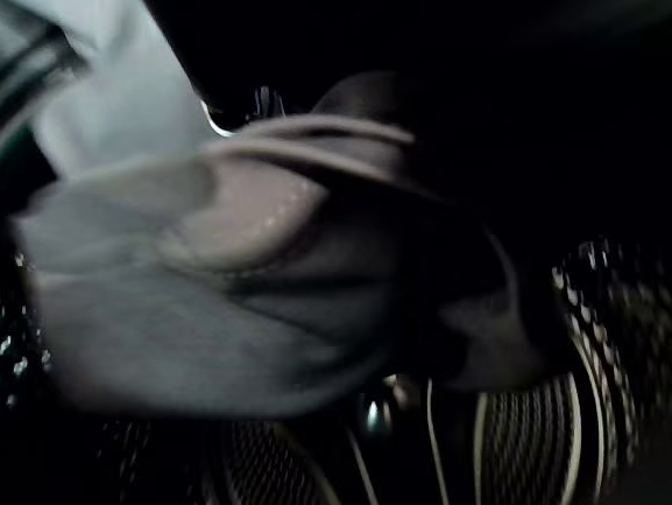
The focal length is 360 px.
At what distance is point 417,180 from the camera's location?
0.207ft

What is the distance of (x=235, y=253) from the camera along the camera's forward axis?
0.068 meters

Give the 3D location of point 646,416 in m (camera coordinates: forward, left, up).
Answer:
(0.078, -0.071, -0.037)

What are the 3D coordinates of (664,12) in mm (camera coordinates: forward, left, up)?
(48, -44, 32)

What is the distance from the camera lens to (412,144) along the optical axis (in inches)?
2.50

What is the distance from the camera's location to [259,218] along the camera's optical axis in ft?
0.220

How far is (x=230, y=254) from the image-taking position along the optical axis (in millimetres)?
68

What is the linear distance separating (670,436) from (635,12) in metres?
0.074

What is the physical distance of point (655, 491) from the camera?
5.7 centimetres

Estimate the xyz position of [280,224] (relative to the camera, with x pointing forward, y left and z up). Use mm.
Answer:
(65, 10, 5)

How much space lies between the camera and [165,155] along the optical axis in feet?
0.276

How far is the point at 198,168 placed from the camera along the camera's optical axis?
7.3 centimetres

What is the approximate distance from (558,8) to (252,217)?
5.7cm

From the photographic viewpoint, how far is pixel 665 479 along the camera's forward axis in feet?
0.190
